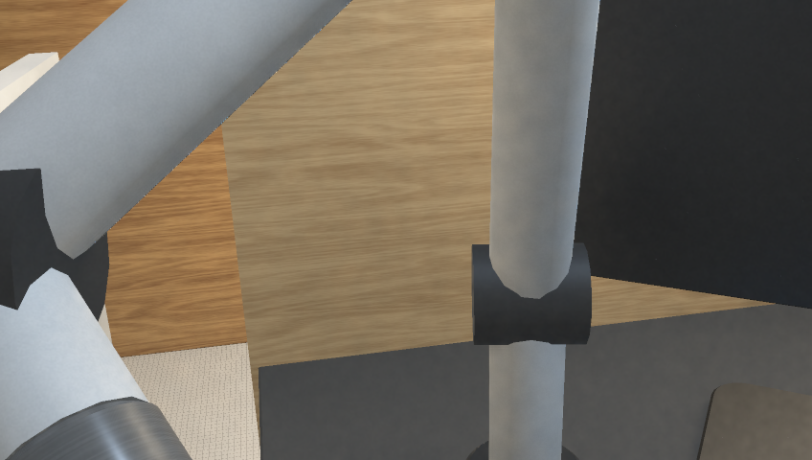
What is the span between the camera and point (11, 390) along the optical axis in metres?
0.196

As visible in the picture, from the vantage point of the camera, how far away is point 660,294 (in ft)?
2.725

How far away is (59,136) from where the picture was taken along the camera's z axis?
0.222 meters

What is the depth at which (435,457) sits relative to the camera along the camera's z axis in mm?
579

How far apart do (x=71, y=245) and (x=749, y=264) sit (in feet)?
1.391

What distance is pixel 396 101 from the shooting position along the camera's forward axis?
710mm

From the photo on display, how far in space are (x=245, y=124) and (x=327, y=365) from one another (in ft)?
0.721

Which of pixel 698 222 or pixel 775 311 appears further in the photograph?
pixel 775 311

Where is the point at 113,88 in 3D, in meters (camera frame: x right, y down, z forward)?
(-0.082, -0.039, 0.226)

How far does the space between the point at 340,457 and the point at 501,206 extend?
0.264m

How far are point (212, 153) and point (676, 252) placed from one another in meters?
1.583

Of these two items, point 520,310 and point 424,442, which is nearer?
point 520,310

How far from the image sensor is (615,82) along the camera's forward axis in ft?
1.686

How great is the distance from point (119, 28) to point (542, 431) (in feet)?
1.125

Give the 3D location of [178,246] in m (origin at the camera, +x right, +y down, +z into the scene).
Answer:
(-0.570, 0.042, 2.031)

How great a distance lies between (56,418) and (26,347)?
0.84 inches

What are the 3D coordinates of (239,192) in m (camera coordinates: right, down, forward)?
(-0.146, -0.033, 0.713)

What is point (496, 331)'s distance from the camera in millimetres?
447

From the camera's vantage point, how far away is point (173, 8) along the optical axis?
0.231 m

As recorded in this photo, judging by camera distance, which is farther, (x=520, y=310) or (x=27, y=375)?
(x=520, y=310)

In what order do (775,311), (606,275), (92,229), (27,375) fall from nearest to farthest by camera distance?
(27,375), (92,229), (606,275), (775,311)

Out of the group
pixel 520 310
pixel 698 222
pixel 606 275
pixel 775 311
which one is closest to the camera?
pixel 520 310

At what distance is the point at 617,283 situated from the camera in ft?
2.678
